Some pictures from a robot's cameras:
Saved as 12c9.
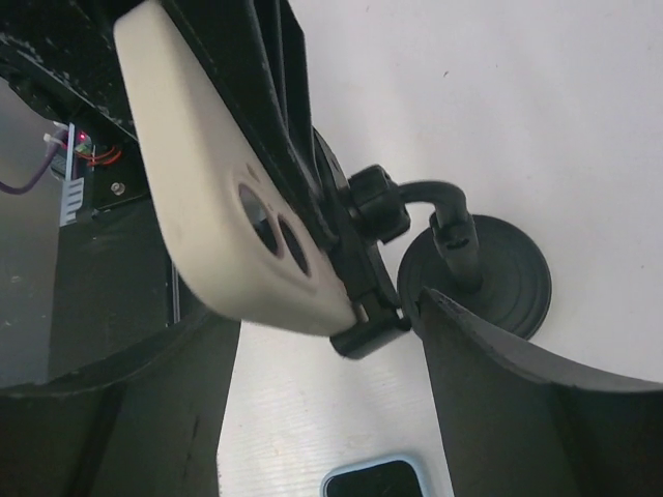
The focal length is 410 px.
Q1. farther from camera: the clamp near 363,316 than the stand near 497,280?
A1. Nope.

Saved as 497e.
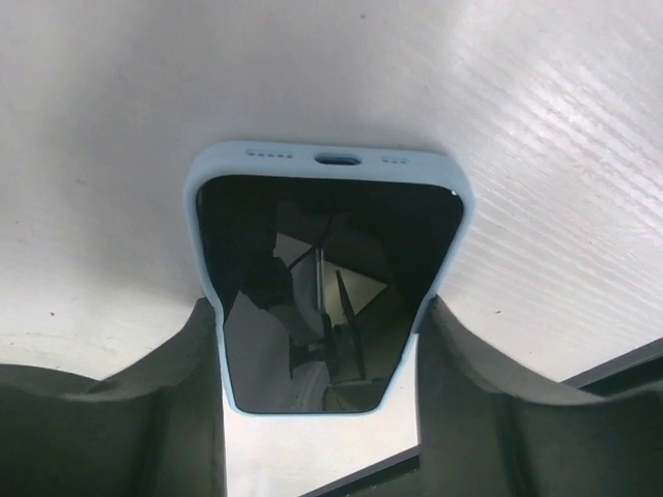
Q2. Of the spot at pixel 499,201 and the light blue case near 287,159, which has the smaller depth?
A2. light blue case near 287,159

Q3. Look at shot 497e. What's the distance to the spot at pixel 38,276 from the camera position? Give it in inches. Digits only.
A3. 5.3

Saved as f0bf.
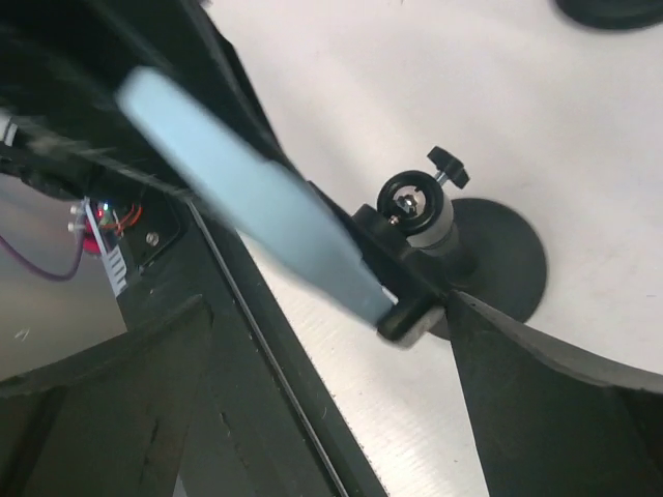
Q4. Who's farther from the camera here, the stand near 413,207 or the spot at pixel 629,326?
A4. spot at pixel 629,326

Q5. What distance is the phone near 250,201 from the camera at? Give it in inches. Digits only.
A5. 3.3

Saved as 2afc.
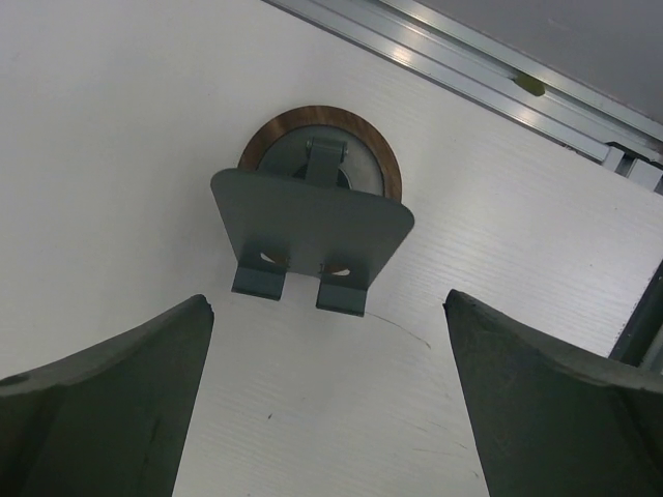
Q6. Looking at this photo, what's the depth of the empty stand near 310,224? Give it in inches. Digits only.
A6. 5.7

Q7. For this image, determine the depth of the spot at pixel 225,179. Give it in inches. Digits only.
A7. 4.7

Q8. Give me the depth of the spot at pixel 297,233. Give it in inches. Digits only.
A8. 6.1

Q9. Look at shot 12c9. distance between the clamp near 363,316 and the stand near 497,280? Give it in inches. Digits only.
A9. 8.4

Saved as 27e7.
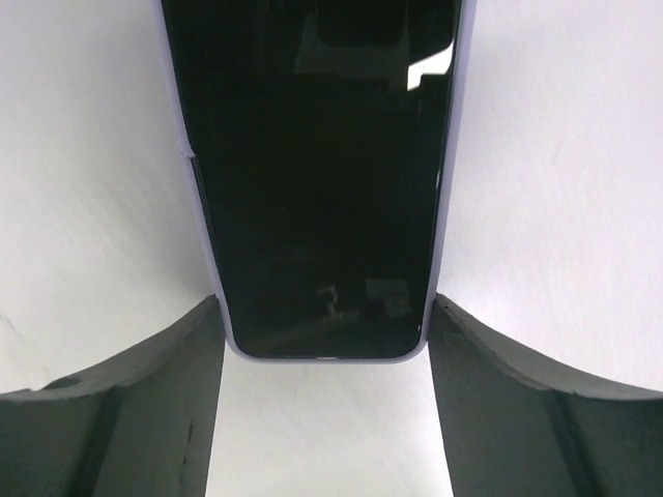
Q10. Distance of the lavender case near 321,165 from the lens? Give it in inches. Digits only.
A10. 4.2

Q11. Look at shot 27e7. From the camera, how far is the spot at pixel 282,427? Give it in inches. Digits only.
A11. 7.5

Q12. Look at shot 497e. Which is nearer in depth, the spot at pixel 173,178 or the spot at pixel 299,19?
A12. spot at pixel 299,19

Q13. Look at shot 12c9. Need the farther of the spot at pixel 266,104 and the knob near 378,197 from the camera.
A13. knob near 378,197

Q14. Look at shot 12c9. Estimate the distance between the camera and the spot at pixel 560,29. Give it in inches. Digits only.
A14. 15.0

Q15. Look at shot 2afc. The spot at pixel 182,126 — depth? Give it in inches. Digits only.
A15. 8.7

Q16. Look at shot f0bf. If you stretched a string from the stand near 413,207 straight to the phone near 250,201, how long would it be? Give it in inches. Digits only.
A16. 3.8

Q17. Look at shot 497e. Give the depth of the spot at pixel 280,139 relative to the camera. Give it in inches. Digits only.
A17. 3.9

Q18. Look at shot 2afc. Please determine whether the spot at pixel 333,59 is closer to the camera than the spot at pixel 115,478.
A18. Nope.

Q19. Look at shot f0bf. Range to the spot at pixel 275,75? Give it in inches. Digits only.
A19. 17.4

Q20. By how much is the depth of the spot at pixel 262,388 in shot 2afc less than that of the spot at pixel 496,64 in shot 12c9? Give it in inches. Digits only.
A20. 5.5

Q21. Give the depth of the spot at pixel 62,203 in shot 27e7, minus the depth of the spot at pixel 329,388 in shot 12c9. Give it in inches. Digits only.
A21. -7.5

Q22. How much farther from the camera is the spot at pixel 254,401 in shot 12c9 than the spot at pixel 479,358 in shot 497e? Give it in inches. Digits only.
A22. 9.5

